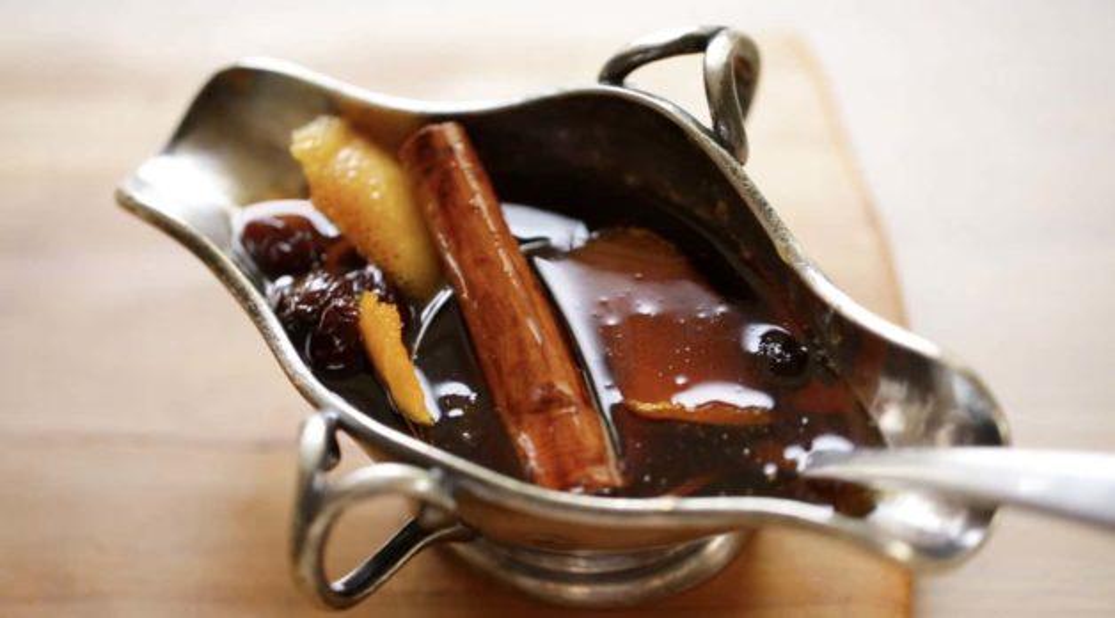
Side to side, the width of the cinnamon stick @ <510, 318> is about 1.6 cm.
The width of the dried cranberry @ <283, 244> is 1.2 cm.
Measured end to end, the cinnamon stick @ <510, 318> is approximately 7.4 cm.
